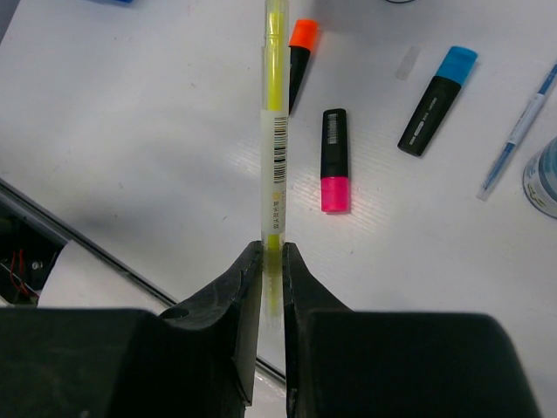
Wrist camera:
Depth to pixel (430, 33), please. 13.0 in.
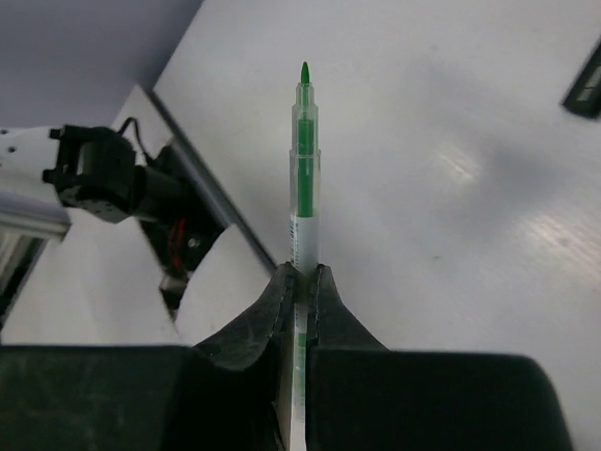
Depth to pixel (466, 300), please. 10.7 in.
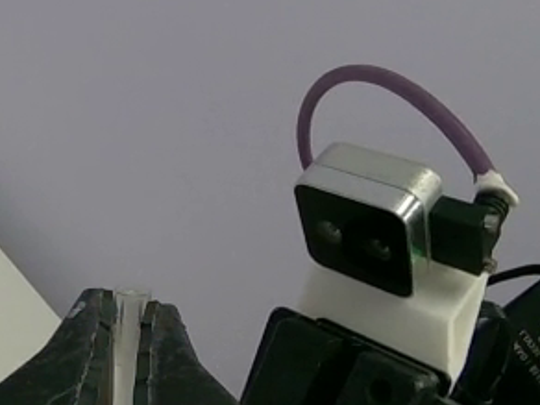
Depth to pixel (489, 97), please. 28.0 in.
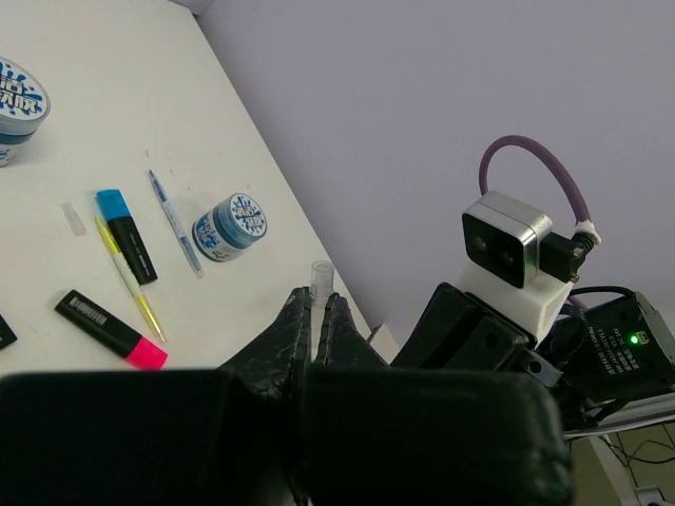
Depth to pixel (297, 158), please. 31.6 in.
